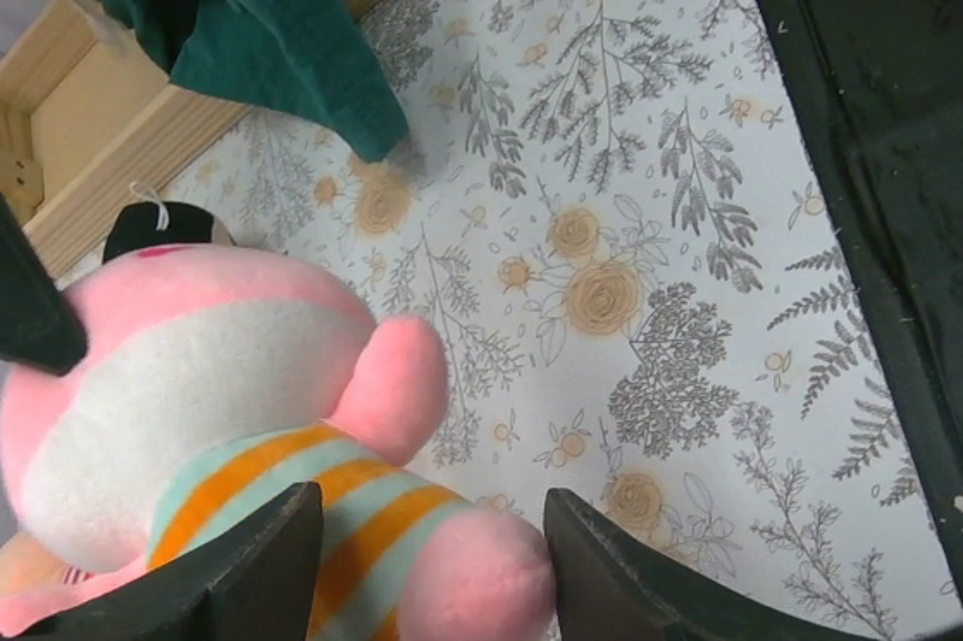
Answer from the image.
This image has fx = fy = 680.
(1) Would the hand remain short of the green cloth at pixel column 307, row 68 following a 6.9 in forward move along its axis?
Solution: yes
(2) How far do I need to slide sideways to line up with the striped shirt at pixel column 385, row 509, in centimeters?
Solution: left by 1.0
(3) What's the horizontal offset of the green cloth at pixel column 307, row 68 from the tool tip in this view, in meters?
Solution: left by 0.070
